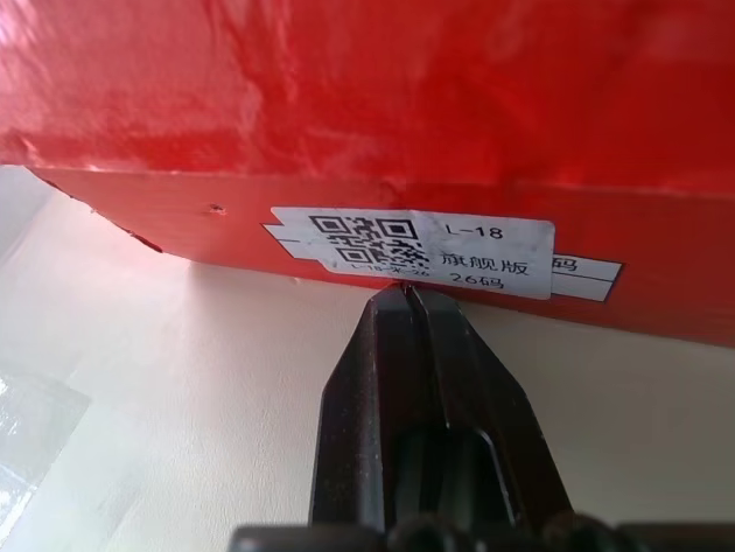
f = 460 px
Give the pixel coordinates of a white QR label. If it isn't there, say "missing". column 415, row 249
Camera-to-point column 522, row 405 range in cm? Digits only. 6.4
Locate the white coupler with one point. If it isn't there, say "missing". missing
